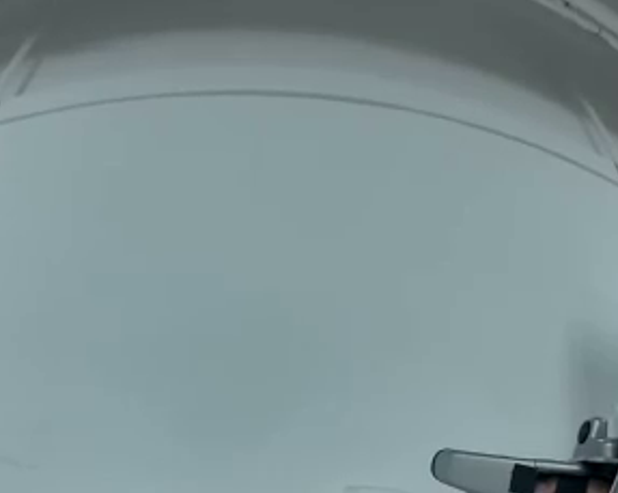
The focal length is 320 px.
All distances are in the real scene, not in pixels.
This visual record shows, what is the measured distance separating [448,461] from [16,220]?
105.4cm

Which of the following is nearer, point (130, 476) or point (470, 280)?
point (130, 476)

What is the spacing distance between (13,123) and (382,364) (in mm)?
1397

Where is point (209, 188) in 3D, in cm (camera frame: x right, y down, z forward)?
(-24.1, -15.5, 81.8)

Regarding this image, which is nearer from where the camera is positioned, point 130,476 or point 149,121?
point 130,476

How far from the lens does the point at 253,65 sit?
112.2cm

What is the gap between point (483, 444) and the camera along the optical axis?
63.4cm

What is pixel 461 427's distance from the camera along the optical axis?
25.28 inches

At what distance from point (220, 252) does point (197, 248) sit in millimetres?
57

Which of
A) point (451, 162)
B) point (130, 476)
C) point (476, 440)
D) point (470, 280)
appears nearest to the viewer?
point (130, 476)

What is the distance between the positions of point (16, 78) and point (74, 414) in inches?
57.43

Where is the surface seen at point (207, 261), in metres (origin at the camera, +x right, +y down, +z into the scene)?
(-0.223, 0.028, 0.714)

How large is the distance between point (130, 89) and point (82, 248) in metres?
0.629

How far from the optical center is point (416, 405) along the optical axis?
644 mm

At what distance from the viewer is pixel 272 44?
1.225m

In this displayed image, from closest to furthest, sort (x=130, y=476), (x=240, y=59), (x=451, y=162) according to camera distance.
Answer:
(x=130, y=476), (x=451, y=162), (x=240, y=59)

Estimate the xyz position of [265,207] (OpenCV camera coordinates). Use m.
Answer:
(-0.101, -0.096, 0.814)

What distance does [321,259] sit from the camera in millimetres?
767

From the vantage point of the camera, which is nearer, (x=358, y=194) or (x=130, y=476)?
(x=130, y=476)

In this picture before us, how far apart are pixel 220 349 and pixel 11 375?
0.505m

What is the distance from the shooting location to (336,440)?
575 millimetres

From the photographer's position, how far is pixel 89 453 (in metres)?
0.449

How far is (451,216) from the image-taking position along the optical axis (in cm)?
91.2
